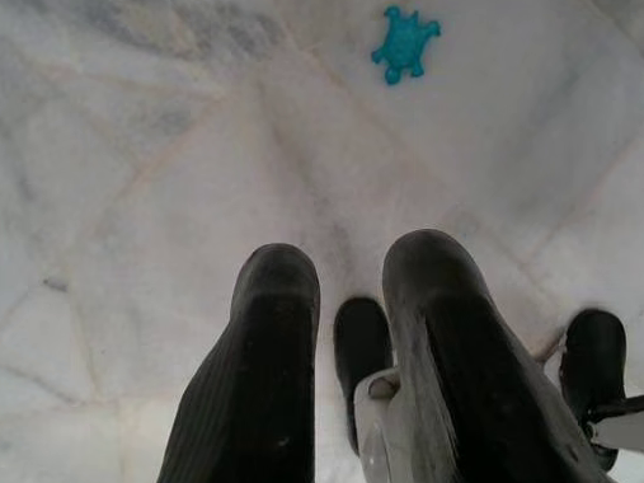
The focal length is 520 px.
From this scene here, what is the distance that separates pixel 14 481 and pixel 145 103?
0.510 meters

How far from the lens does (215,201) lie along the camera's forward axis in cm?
64.3

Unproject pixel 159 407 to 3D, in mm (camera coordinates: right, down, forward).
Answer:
(-205, 210, 647)

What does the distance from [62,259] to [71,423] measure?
0.209 m

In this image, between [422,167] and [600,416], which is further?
[422,167]

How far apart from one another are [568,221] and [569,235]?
17 millimetres

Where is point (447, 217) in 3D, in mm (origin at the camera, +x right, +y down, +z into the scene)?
(155, -29, 638)

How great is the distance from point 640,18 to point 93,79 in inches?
27.13

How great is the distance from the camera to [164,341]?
646 mm

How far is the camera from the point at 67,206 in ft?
2.129

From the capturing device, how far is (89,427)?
0.649 metres

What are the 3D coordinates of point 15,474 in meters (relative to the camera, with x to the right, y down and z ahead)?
(-0.392, 0.299, 0.652)

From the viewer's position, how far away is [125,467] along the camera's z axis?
0.648 metres

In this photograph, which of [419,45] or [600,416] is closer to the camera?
[600,416]

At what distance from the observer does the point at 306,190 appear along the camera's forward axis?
0.640 meters

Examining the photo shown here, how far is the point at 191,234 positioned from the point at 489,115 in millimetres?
398

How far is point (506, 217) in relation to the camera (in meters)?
0.638

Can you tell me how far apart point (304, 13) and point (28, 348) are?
0.548 m

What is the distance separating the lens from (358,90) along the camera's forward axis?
63.7cm

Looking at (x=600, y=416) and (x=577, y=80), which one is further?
(x=577, y=80)

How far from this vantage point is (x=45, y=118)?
650mm
